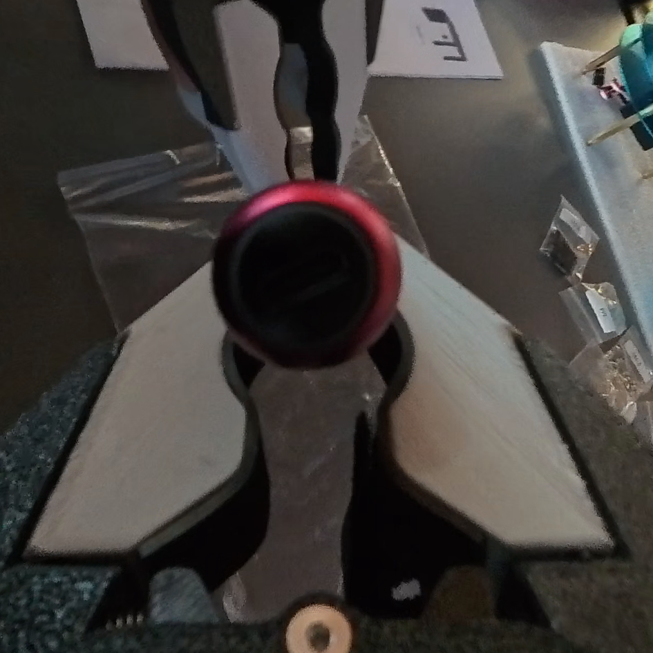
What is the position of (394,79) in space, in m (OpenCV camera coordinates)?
(0.043, -0.156, 0.336)

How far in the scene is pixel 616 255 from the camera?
0.410m

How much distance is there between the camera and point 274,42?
18.6 cm

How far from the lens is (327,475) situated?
25.5 centimetres

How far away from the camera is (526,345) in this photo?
0.306 feet

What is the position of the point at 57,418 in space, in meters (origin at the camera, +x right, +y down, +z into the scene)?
(-0.038, 0.013, 0.081)

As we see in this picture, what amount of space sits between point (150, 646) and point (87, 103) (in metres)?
0.238

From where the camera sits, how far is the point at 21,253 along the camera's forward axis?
211 millimetres

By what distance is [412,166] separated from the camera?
32.6 centimetres

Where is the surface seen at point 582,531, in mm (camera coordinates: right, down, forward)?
(30, 23, 67)

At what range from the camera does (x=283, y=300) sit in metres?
0.076

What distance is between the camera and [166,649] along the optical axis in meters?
0.053

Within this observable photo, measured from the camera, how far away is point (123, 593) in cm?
6.5

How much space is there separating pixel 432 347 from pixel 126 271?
171 mm

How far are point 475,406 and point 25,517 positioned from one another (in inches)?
2.37
